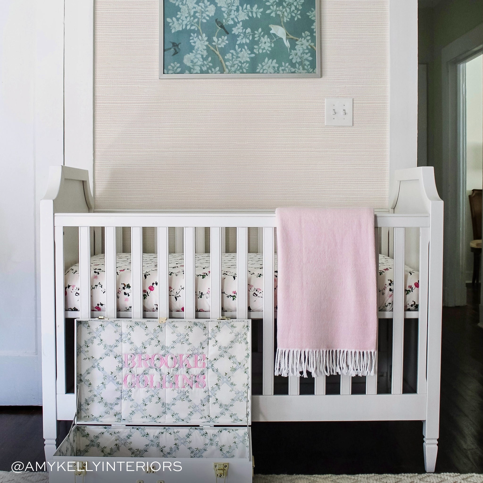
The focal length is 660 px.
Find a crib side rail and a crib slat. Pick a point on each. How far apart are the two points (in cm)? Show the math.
Crib side rail: pixel (242, 223), depth: about 229.9 cm
Crib slat: pixel (59, 307), depth: about 234.1 cm
Offset across the image: about 71.3 cm
Depth offset = 234.1 - 229.9 = 4.2 cm
Distance = sqrt(offset across the image^2 + depth offset^2) = sqrt(71.3^2 + 4.2^2) = 71.4 cm
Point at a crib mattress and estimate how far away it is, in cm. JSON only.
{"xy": [205, 284], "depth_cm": 235.0}
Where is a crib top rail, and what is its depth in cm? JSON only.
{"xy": [210, 219], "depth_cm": 230.1}
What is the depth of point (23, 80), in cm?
284.2
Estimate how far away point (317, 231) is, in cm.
227.4
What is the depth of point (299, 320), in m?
2.280
